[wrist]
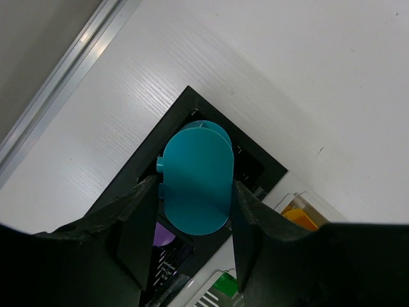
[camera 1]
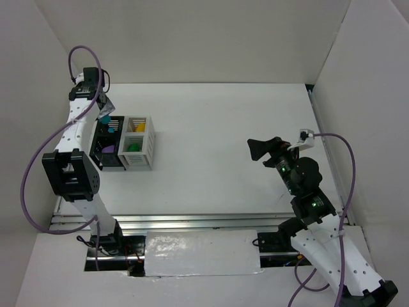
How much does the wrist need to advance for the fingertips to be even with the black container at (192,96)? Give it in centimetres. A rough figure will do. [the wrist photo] Approximately 8 centimeters.
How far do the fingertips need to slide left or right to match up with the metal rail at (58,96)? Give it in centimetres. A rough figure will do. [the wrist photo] Roughly 19 centimeters left.
